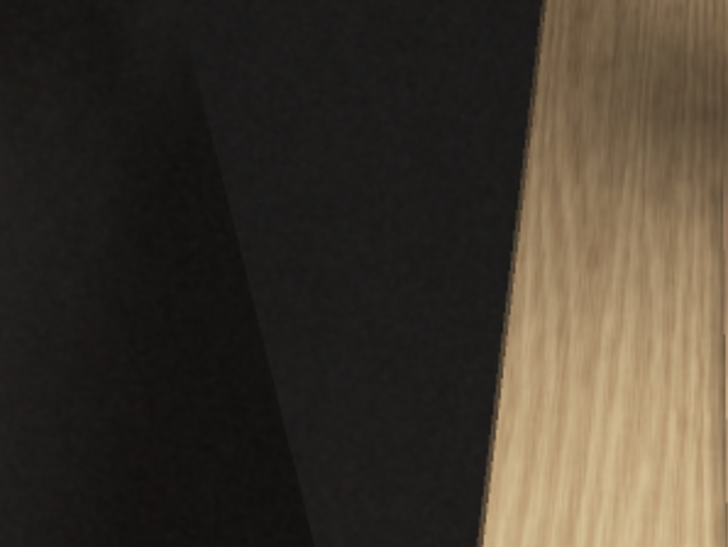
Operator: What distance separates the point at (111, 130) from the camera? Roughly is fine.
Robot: Roughly 1134 mm.
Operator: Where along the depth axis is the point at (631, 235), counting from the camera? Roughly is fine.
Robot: Somewhere near 635 mm.
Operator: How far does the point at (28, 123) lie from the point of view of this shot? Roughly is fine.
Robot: Its depth is about 1008 mm.
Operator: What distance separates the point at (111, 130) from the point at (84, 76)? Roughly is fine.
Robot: Best guess: 50 mm.
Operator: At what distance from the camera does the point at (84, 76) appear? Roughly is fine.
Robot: I'd estimate 1092 mm.
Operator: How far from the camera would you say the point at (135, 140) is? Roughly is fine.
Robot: Depth: 1177 mm.
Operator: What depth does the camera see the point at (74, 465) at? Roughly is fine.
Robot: The point at (74, 465) sits about 1064 mm away.
